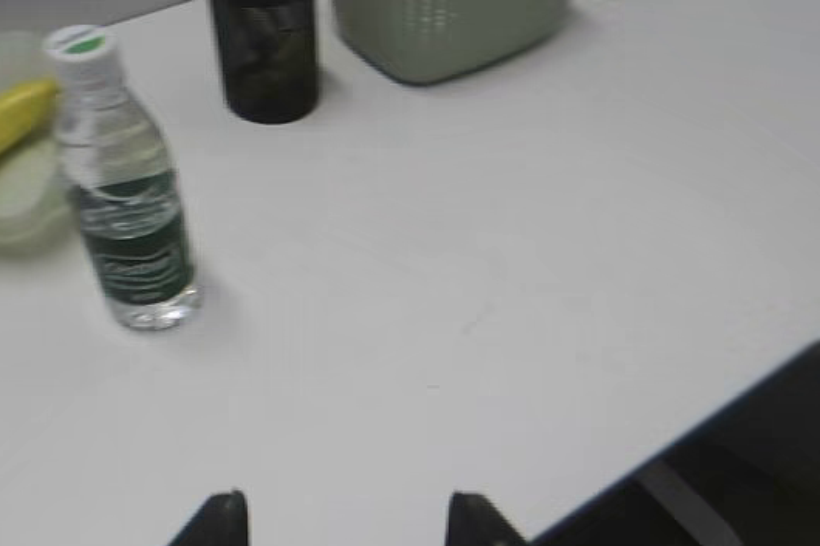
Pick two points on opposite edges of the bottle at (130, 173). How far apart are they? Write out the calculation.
Actual size ≈ 5.3 cm
Edge pixels: (67, 189), (172, 164)
Size in the image = √((172 − 67)² + (189 − 164)²) = 108 px
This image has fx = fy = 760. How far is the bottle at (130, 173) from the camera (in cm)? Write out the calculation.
Distance from the camera = focal length × actual size ÷ size in the image = 760 × 5.3 ÷ 108 = 37.3 cm
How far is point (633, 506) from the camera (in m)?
0.495
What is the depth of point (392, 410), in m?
0.417
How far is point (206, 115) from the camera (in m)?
0.594
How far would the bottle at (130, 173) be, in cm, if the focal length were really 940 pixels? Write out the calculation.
Distance from the camera = focal length × actual size ÷ size in the image = 940 × 5.3 ÷ 108 = 46.1 cm
